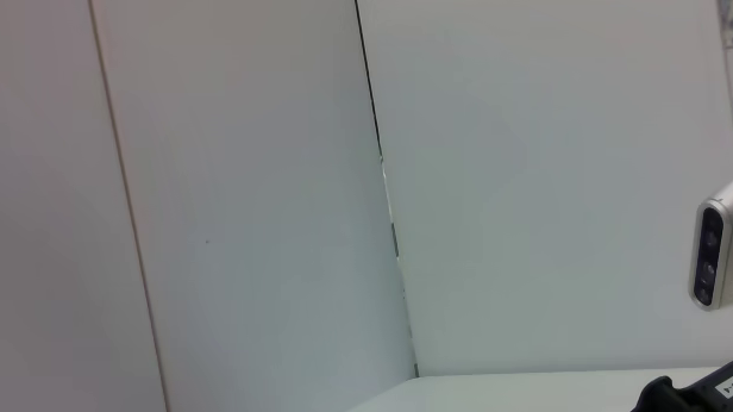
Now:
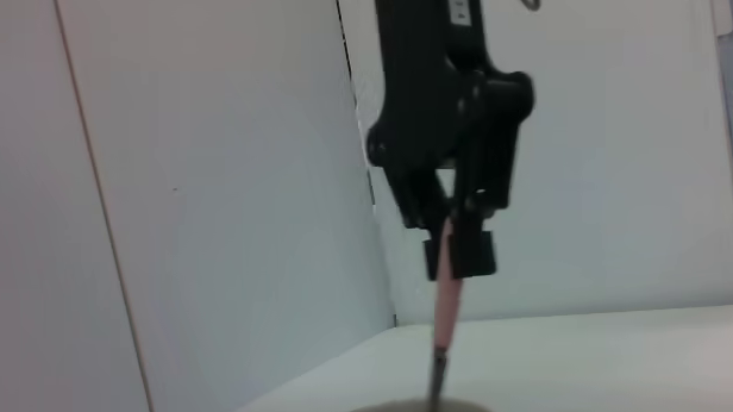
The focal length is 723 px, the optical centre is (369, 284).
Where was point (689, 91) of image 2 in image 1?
[706, 152]
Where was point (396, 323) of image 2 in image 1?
[417, 373]
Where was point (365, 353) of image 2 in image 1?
[386, 402]
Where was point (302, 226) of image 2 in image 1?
[327, 277]
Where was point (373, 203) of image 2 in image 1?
[396, 255]
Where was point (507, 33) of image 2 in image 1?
[528, 95]
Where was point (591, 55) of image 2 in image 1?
[610, 117]
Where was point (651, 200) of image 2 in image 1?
[670, 258]
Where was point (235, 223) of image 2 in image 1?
[262, 273]
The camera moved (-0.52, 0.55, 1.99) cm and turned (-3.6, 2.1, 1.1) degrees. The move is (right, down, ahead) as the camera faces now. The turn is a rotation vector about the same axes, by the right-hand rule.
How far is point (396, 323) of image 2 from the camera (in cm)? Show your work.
In image 1: (417, 373)
Lens distortion: small
Without the rotation = (417, 373) rotated by (3.6, -2.1, -1.1) degrees = (391, 326)
Shift in x = 391 - 396 = -5 px, too small to triangulate
Estimated depth ≈ 97.5 cm
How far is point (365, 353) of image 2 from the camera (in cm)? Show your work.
In image 1: (386, 402)
Lens distortion: small
Without the rotation = (386, 402) rotated by (3.6, -2.1, -1.1) degrees = (361, 356)
Shift in x = 361 - 365 = -4 px, too small to triangulate
Estimated depth ≈ 85.1 cm
